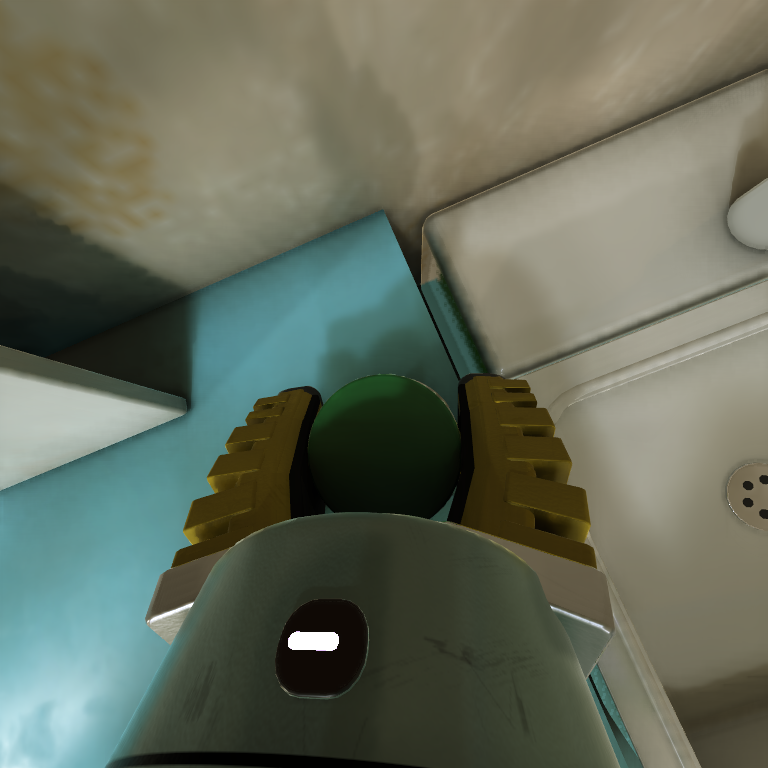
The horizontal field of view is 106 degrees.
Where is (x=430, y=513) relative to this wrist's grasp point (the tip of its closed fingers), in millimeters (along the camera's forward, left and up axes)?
(-34, -11, -20)

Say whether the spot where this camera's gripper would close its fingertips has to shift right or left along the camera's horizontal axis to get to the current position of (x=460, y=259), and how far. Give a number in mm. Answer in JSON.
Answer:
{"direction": "right", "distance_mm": 51}

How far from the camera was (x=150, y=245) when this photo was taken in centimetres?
15.5

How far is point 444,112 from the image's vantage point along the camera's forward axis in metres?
0.146

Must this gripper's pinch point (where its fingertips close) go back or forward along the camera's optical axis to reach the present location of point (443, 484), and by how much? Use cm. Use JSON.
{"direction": "back", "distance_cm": 3.3}

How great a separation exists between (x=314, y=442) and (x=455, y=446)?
0.140ft

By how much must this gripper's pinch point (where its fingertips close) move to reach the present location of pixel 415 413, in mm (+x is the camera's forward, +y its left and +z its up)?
(-30, -7, 8)

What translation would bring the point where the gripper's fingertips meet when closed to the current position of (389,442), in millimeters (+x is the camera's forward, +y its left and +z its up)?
(-30, 1, -1)

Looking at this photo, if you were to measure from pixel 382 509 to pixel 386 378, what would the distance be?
0.039m

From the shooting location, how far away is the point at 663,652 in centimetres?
23.7

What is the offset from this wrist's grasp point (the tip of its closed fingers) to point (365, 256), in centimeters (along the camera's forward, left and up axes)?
(7.2, 1.4, 10.0)

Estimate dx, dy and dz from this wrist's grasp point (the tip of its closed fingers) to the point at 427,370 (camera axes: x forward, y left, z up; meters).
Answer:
(0.057, -0.024, 0.025)

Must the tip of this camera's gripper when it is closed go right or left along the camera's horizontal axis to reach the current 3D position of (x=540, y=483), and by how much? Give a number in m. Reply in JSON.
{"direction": "right", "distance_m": 0.033}

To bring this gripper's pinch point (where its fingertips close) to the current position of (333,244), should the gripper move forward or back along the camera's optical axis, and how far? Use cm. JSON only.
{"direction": "forward", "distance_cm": 7.6}

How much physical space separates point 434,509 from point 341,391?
44 mm

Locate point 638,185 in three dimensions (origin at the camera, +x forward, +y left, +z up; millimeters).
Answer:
(193, -170, 132)

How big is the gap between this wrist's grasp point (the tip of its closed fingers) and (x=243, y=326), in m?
0.133

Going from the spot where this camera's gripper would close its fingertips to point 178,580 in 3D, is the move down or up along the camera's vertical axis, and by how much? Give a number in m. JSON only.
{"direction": "down", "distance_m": 0.020}

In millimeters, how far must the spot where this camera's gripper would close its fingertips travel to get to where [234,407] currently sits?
119

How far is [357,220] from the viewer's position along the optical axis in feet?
0.633
